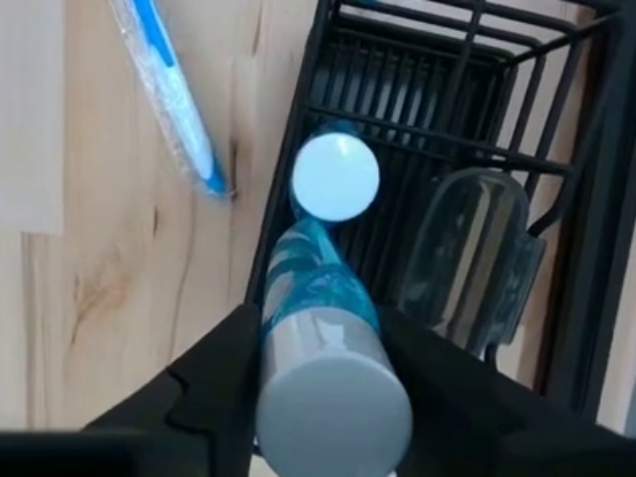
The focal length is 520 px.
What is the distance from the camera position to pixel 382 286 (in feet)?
0.763

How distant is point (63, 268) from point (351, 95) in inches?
6.12

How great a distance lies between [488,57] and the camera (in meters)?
0.222

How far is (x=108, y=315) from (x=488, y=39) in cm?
21.1

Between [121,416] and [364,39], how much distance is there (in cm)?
19.4

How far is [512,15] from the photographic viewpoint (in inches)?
6.26

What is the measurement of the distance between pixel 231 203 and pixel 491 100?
4.73 inches

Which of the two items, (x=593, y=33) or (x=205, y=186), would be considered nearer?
(x=593, y=33)

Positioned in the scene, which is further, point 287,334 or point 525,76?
point 525,76

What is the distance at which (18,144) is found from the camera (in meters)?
0.228

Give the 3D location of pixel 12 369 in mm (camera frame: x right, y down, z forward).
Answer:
(-153, 66, 247)

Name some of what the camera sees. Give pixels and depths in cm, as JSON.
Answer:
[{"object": "white cap", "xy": [332, 405], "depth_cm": 7.5}]

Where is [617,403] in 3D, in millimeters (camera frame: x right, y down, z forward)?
(136, 76, 253)

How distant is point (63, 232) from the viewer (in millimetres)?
236

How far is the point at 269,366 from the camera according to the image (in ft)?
0.257

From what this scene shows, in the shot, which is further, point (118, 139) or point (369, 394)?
point (118, 139)

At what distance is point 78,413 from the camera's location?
252 millimetres

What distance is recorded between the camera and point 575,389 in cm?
23.5
